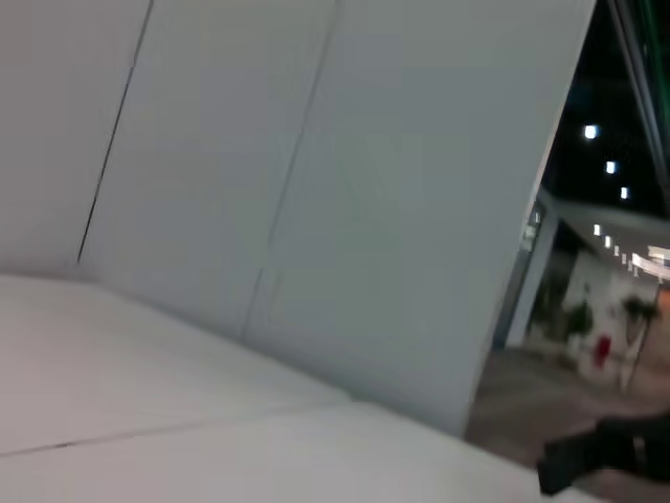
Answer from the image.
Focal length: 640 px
[request] depth of pixel x=519, y=434
Round it.
[reply] 11 feet.
[request] depth from camera for pixel x=156, y=51
Round it.
[reply] 4 feet.
[request] Tell me if pixel x=140, y=204 is beyond 6 feet from the camera. (yes/no)
[reply] No.
